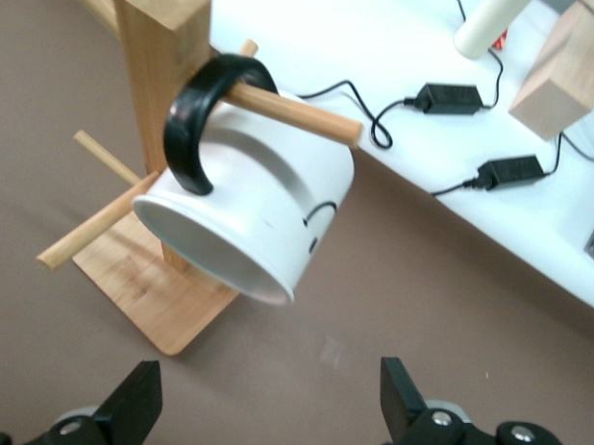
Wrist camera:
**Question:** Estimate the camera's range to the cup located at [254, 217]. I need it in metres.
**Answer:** From the lens, the cup located at [254, 217] is about 0.156 m away.

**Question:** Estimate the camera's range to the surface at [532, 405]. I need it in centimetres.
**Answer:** The depth of the surface at [532, 405] is 47.8 cm.

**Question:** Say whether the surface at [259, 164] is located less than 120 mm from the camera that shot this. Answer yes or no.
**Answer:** No

